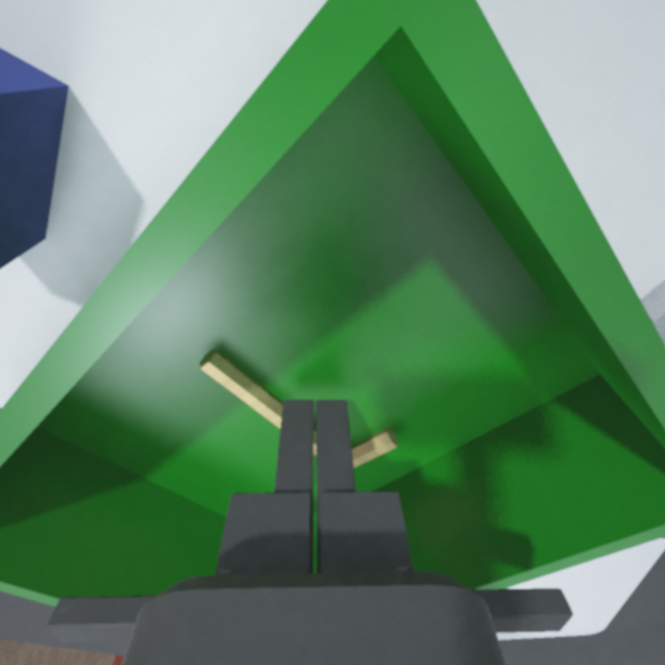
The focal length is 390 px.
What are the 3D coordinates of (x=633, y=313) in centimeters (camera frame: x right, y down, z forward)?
(5.2, -0.3, 6.8)

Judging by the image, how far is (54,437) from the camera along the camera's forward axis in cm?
16.3

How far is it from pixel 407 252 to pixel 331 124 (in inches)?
1.64

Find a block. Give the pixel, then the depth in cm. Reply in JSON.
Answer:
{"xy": [13, 154], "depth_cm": 8.4}

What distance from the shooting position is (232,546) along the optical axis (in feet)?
0.305

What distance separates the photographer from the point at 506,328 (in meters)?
0.135

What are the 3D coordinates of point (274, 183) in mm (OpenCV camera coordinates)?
(-16, -41, 105)

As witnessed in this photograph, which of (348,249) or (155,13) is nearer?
(155,13)

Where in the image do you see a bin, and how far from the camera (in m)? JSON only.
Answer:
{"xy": [353, 319], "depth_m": 0.132}

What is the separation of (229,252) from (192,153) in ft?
0.092

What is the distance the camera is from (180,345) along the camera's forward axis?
5.37 inches

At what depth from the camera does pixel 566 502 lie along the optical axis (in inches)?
5.12

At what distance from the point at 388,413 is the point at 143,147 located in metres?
0.125

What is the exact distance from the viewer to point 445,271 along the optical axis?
0.399 ft

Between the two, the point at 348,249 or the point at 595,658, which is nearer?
the point at 348,249

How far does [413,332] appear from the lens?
0.135m

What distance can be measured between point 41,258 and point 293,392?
95 millimetres

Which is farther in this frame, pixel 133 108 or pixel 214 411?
pixel 214 411

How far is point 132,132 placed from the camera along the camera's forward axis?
100mm

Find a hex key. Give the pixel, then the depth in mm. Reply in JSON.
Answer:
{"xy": [273, 406], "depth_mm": 147}
